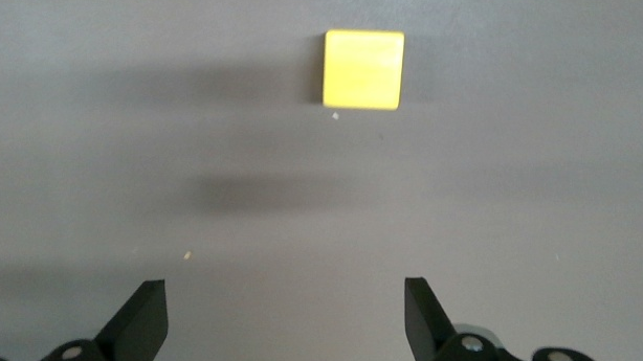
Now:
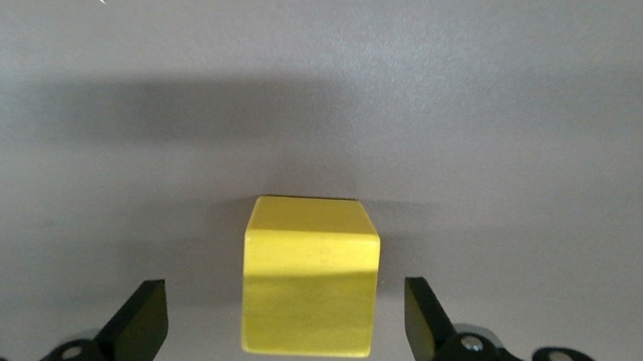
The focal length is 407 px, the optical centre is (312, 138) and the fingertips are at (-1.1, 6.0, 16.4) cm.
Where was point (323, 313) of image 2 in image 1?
[369, 80]
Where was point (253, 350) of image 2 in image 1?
[331, 103]
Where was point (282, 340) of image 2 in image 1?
[346, 96]
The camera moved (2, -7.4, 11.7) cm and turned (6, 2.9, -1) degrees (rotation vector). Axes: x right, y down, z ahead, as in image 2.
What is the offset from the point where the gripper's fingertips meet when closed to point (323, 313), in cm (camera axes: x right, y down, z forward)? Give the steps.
Same point in image 1: (369, 80)
Lens distortion: small
With the camera's turn undone = (369, 80) rotated by (-6, -2.9, 1) degrees = (348, 124)
Disparity in y = 124 - 313 = -189 px
Pixels from centre = 124 - 138 = -14 px
Depth = (focal length · move down - pixels from centre · move ahead) / disparity = (407 · (-7.4) - (-14) · 11.7) / (-189) = (-3011.8 - (-163.8)) / (-189) = -2848 / (-189) = 15.1 cm
Right of the camera = (x - centre x) · depth / focal length = (323 - 312) · 15.1 / 407 = 0.4 cm
Down from the camera = (y - centre y) · depth / focal length = (313 - 138) · 15.1 / 407 = 6.5 cm
From the fingertips = (right, down, depth) - fingertips = (0.4, 6.5, 15.1) - (-1.1, 6.0, 16.4) = (1.5, 0.5, -1.3) cm
Between the fingers? yes
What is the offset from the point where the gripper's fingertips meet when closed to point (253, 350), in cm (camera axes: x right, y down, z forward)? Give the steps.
Same point in image 1: (331, 103)
Lens distortion: small
With the camera's turn undone = (331, 103) rotated by (-6, -2.9, 1) degrees = (311, 146)
Disparity in y = 146 - 350 = -204 px
Pixels from centre = 146 - 138 = 8 px
Depth = (focal length · move down - pixels from centre · move ahead) / disparity = (407 · (-7.4) - 8 · 11.7) / (-204) = (-3011.8 - 93.6) / (-204) = -3105.4 / (-204) = 15.2 cm
Right of the camera = (x - centre x) · depth / focal length = (253 - 312) · 15.2 / 407 = -2.2 cm
Down from the camera = (y - centre y) · depth / focal length = (350 - 138) · 15.2 / 407 = 7.9 cm
From the fingertips = (right, down, depth) - fingertips = (-2.2, 7.9, 15.2) - (-1.1, 6.0, 16.4) = (-1.1, 1.9, -1.2) cm
Between the fingers? no
